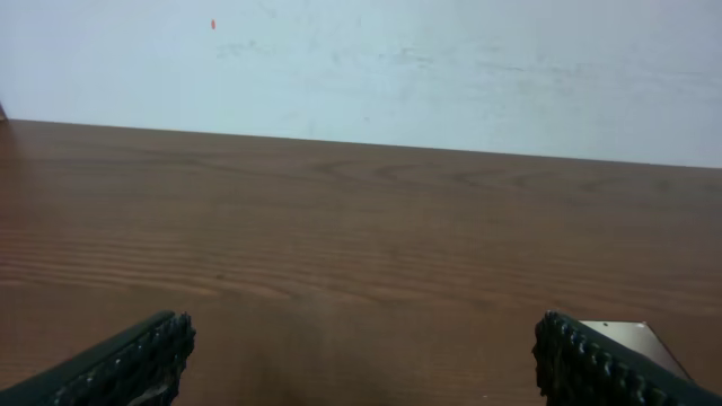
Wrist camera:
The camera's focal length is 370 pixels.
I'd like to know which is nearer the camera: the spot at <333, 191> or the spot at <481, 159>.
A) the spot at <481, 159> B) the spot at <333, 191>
B

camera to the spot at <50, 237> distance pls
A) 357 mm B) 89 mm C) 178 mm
A

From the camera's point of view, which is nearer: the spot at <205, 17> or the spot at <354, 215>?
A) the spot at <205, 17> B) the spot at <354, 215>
B

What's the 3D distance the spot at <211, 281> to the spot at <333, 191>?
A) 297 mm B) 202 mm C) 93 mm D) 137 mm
B

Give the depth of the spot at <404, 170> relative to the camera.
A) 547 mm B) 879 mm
A

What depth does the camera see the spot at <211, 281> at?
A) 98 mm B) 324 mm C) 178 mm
B

